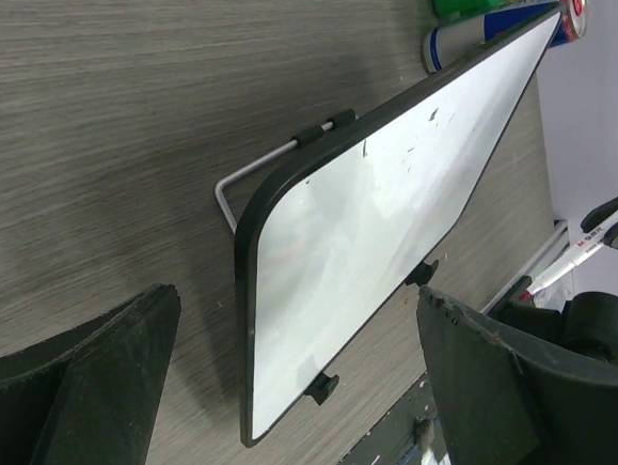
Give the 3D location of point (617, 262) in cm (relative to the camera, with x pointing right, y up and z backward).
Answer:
(53.0, -5.1, -71.5)

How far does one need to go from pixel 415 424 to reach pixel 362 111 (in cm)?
31.2

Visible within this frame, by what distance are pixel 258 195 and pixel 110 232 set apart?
141mm

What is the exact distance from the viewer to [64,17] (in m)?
0.21

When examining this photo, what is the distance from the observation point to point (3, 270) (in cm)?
19.1

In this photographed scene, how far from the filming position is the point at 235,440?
27.5 cm

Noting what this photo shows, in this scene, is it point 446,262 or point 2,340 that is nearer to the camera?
point 2,340

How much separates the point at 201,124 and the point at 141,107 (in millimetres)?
37

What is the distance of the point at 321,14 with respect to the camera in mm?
334

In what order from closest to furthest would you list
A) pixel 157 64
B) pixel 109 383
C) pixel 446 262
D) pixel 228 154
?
pixel 109 383
pixel 157 64
pixel 228 154
pixel 446 262

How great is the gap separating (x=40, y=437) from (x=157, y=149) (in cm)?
19.6

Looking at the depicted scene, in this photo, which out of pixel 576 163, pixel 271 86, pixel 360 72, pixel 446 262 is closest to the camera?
pixel 271 86

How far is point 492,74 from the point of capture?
225 millimetres

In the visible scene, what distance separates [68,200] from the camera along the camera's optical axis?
0.21 metres

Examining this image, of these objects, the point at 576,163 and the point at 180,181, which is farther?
the point at 576,163

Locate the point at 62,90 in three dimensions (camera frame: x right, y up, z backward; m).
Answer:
(-0.123, 0.071, -0.209)

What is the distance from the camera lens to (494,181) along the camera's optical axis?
21.60 inches

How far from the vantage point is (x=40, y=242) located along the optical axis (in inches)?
7.92

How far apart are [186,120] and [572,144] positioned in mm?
662

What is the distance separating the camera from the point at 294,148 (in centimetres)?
31.3

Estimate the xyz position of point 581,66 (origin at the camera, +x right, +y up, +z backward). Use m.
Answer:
(0.412, 0.250, -0.636)

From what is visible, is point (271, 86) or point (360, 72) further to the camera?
point (360, 72)

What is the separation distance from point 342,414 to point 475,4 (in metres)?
0.40
